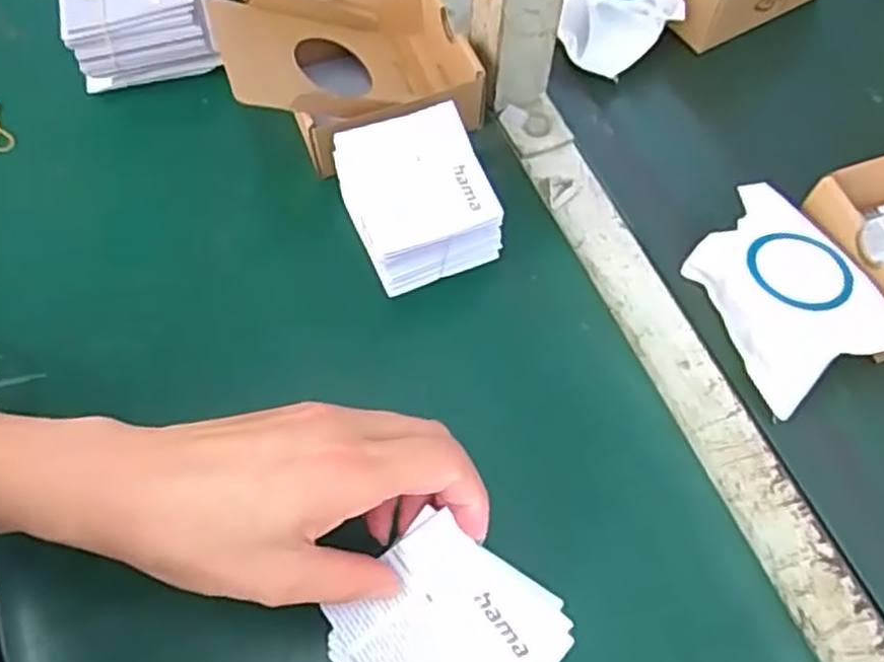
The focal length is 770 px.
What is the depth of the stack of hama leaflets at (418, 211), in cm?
44.0
